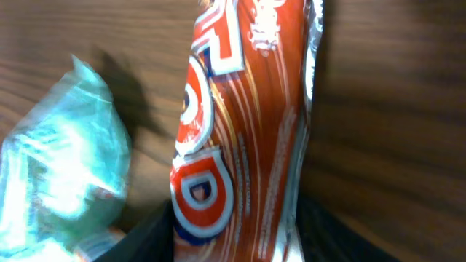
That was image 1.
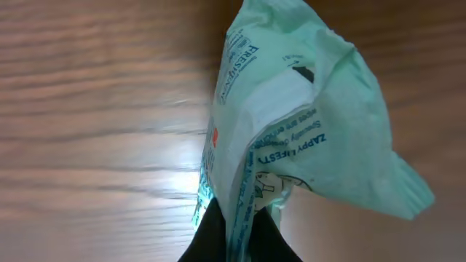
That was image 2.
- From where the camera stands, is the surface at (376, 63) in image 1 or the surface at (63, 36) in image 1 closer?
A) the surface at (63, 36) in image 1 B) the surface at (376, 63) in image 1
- B) the surface at (376, 63) in image 1
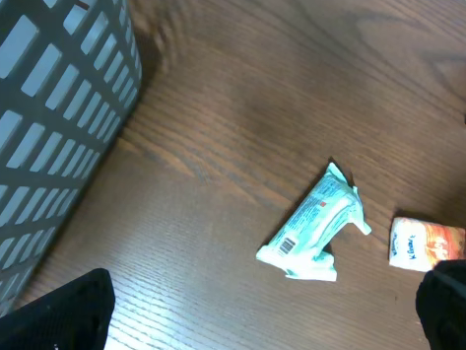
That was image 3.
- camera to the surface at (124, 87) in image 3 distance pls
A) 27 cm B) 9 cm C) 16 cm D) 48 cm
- A) 27 cm
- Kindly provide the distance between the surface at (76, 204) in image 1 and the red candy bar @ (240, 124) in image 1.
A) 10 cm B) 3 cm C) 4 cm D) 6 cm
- A) 10 cm
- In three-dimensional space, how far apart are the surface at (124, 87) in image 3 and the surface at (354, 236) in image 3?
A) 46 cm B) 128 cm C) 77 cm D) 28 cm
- D) 28 cm
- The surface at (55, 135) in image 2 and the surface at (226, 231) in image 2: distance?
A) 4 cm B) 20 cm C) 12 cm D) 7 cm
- C) 12 cm
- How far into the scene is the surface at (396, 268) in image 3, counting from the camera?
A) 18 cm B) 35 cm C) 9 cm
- B) 35 cm
